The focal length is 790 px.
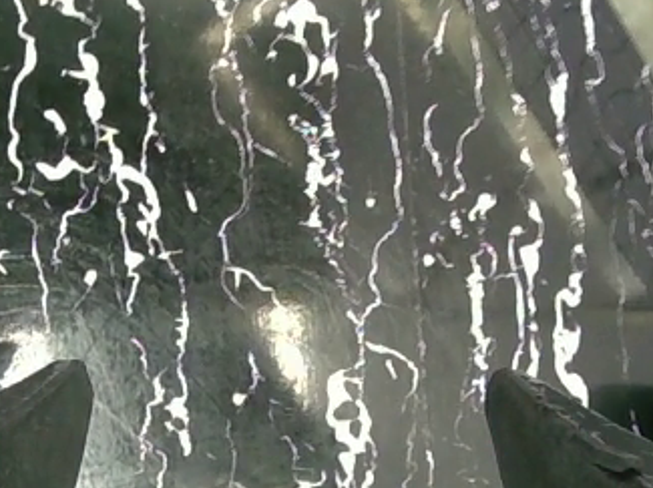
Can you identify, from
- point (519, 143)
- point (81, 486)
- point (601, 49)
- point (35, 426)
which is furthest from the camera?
point (601, 49)

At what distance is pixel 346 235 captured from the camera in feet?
1.342

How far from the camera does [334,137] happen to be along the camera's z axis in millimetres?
411

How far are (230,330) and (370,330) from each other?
0.268 ft

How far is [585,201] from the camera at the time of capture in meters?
0.514

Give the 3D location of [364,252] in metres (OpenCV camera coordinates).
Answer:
(0.020, 0.005, 0.415)

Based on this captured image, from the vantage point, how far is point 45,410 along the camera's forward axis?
0.121 meters

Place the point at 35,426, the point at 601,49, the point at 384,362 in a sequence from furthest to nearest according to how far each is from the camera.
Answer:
the point at 601,49, the point at 384,362, the point at 35,426

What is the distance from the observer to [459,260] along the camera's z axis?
0.450 meters

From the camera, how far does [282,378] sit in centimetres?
38.1

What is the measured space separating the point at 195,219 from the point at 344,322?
95 mm

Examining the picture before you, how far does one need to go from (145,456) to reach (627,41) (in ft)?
1.402

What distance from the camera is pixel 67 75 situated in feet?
1.107

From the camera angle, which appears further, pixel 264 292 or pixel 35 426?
pixel 264 292

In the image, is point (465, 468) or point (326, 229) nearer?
point (326, 229)

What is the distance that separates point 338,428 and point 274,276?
0.280ft

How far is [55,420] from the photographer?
0.126 meters

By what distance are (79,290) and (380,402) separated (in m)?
0.169

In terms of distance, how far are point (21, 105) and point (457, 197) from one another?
241 mm

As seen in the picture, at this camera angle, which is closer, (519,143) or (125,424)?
(125,424)

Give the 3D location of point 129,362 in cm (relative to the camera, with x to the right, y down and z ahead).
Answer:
(-8.7, 5.2, 34.0)

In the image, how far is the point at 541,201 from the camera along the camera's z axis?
491mm

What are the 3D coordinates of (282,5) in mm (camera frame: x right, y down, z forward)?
(-23, -120, 401)
